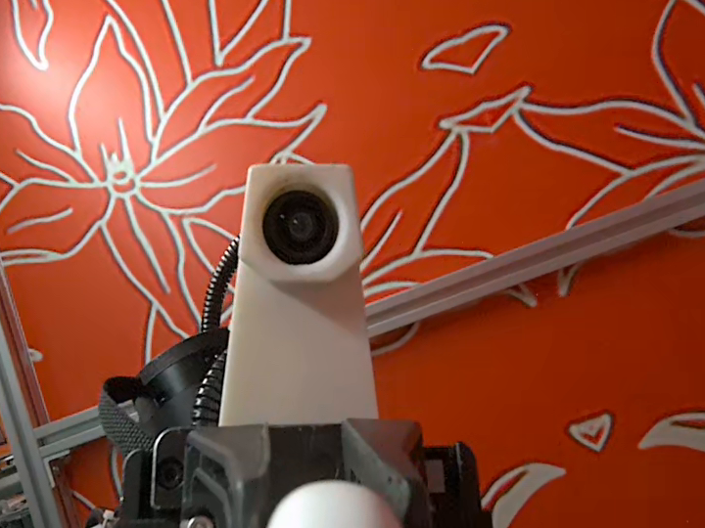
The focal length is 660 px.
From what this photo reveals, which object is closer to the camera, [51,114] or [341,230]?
[341,230]

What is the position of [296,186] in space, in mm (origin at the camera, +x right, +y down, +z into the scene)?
(-16, -20, 184)

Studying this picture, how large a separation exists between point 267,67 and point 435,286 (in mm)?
273

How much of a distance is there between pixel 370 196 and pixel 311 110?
0.103 m

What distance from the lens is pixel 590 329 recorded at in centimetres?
64.9

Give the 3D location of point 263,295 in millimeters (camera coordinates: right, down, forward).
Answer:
(-26, 9, 185)

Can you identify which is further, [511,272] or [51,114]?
[51,114]

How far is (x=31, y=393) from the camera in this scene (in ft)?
2.245

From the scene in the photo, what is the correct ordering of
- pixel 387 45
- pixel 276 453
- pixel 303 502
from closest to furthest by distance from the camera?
pixel 303 502 < pixel 276 453 < pixel 387 45

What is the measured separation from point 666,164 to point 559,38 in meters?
0.153

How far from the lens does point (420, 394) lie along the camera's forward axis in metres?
0.656

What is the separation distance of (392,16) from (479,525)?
588 millimetres

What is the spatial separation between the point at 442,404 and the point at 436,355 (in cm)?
4.6

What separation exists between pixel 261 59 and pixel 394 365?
12.78 inches

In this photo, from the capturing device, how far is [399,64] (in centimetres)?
68.0

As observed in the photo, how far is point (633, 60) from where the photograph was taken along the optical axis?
66.3 centimetres

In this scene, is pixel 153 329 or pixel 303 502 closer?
pixel 303 502

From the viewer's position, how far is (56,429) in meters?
0.660

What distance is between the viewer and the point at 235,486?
0.132 m

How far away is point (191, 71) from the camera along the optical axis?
69.8cm

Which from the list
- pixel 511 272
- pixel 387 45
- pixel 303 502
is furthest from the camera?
pixel 387 45

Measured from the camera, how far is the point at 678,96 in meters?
0.657

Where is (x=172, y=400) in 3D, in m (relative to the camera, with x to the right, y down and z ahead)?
(-0.078, 0.056, 0.276)
